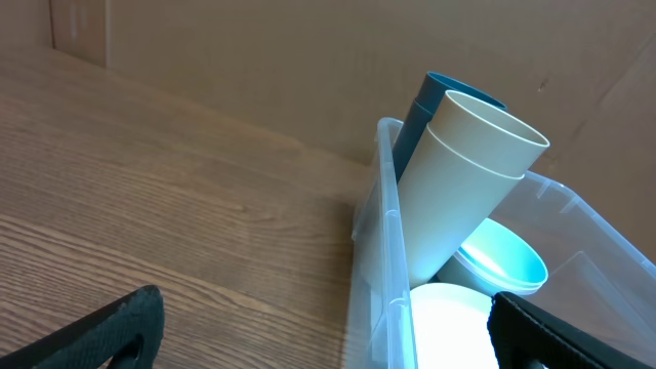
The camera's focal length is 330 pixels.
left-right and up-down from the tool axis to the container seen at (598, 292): Right 28.7 centimeters, down 18.4 centimeters.
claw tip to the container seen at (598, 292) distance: 39.2 centimeters.
